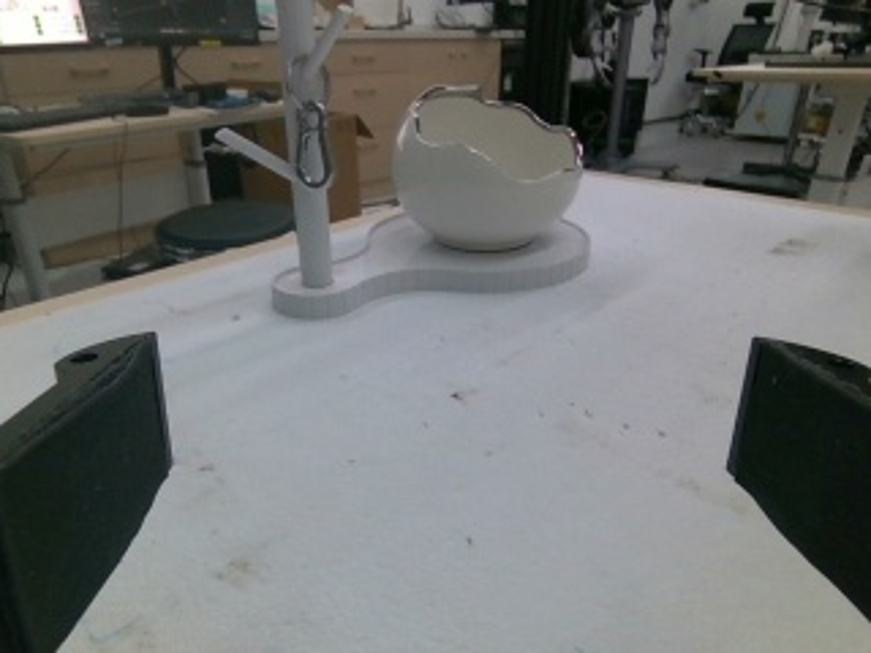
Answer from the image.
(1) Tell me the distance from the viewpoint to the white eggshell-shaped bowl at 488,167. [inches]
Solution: 14.5 in
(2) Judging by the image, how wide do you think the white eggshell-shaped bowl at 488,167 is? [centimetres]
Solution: 12.4 cm
